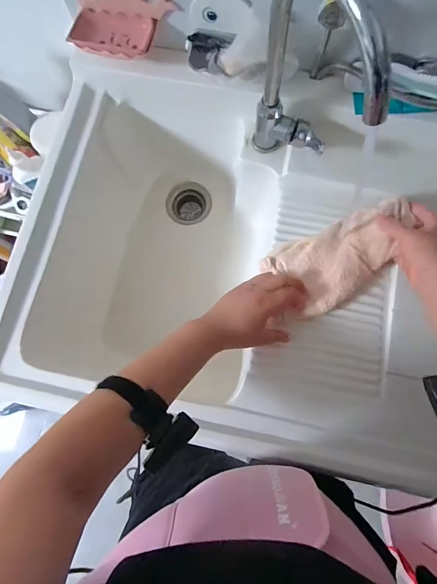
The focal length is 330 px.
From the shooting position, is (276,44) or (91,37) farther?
(91,37)

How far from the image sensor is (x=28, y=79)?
115.1 centimetres

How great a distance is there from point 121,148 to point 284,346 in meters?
0.51

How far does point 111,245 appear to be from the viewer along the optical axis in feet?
2.43

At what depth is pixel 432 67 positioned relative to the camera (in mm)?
482

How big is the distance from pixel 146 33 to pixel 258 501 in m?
0.67

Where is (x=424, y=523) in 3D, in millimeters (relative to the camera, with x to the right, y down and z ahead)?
(732, 816, 1180)

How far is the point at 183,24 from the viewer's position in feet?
1.69

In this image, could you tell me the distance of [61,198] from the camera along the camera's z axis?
577mm

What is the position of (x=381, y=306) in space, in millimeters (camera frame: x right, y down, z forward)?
(261, 22, 523)

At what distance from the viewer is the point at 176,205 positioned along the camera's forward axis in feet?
2.73

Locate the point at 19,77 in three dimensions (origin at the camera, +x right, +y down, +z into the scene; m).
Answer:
(-0.676, -0.732, 1.132)

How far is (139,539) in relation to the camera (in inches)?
14.27

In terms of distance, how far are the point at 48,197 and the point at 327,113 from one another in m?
0.52

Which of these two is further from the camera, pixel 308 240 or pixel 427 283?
pixel 308 240

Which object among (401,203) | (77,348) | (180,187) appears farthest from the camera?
(180,187)

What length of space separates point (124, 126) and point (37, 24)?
820 millimetres

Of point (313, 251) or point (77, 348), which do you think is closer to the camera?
point (313, 251)

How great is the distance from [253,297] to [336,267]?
0.487 feet

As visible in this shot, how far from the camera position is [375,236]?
1.640ft

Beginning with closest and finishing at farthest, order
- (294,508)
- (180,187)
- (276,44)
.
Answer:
(294,508), (276,44), (180,187)

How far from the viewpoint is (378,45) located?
266 mm

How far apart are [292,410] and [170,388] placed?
0.22 meters
